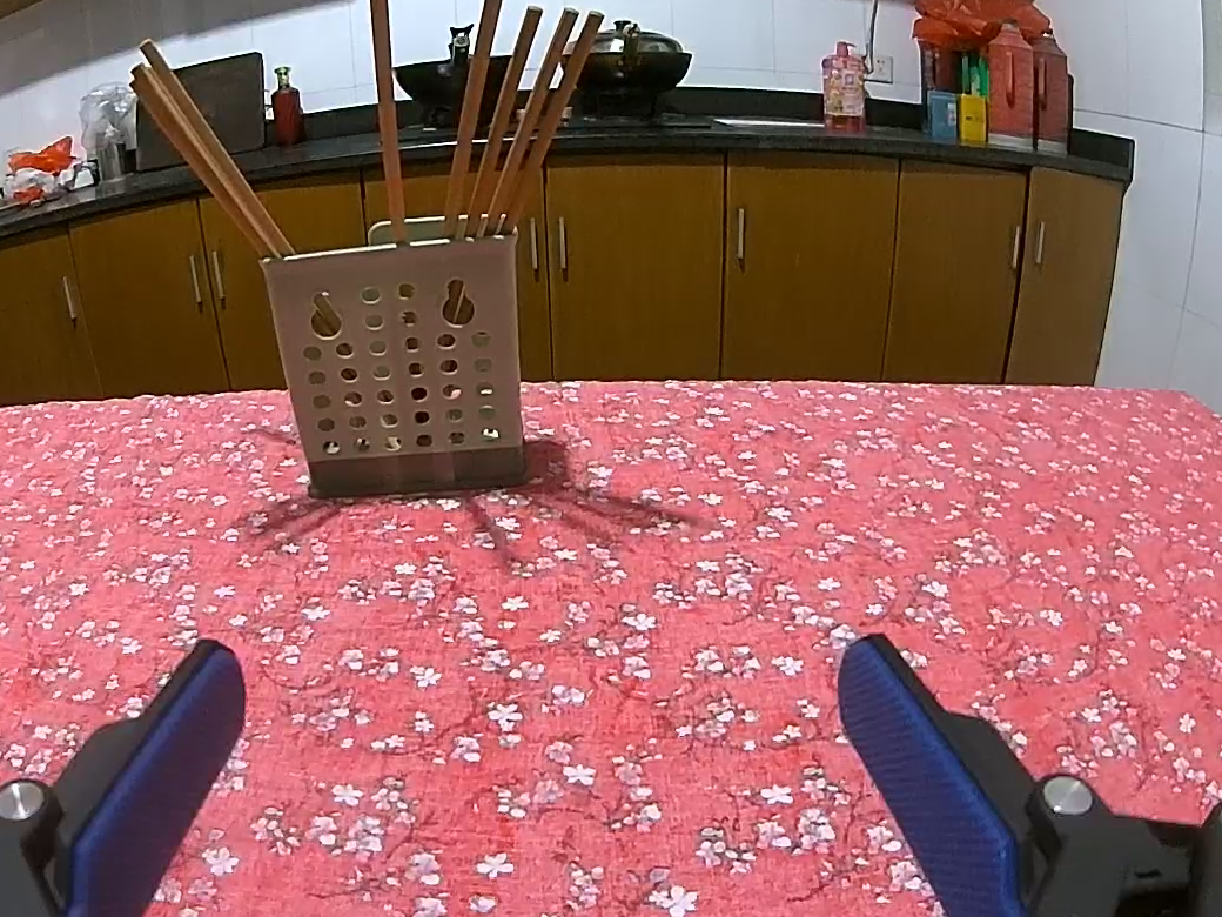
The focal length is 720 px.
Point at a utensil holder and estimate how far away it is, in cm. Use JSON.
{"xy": [400, 340], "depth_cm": 36.9}
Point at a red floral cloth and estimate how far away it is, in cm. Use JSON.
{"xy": [543, 876], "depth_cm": 19.7}
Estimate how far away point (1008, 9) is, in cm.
147.2
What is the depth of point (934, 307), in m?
1.54
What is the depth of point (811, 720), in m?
0.25
